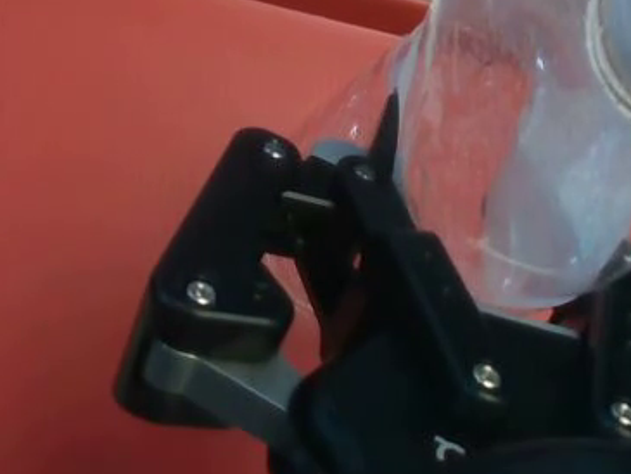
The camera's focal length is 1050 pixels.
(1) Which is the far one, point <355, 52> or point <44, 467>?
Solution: My answer is point <355, 52>.
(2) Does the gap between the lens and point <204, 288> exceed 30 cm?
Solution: No
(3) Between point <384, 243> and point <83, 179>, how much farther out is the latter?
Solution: Point <83, 179> sits 17.8 cm further back.
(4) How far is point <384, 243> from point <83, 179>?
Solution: Somewhere around 19.9 cm.
